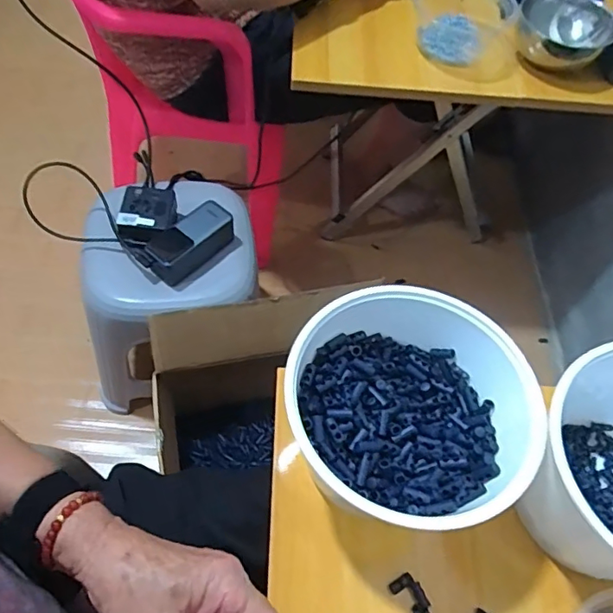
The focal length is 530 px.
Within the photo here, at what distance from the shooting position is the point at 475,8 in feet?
2.889

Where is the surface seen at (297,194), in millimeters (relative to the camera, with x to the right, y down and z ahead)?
(-23, -249, 1221)

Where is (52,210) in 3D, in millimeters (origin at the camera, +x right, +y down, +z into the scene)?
(-545, -204, 1109)

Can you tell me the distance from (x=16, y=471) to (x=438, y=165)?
1.235 meters

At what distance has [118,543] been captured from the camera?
12.44 inches

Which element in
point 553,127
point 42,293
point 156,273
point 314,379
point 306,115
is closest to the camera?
point 314,379

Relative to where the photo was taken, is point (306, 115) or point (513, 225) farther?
point (513, 225)

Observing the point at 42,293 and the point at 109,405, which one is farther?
the point at 42,293

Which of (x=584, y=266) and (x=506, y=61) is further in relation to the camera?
(x=584, y=266)

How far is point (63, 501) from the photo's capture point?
12.59 inches

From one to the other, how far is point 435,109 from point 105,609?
0.941m

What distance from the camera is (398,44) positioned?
0.767 m

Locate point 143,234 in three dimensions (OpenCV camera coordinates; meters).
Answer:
(-0.237, -0.102, 0.756)

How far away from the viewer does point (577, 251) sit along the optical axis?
3.626 feet

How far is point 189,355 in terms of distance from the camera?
766mm

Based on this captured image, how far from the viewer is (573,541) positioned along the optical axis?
0.399m

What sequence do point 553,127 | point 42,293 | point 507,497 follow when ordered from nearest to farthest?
1. point 507,497
2. point 42,293
3. point 553,127

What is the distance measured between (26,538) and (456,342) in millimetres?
333

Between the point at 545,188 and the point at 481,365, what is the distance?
923mm

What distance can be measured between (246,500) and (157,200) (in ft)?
1.587

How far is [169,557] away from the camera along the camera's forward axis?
31.5 centimetres

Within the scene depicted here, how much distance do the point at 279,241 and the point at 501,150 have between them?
60.3 cm

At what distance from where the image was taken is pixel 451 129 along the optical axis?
0.972 m
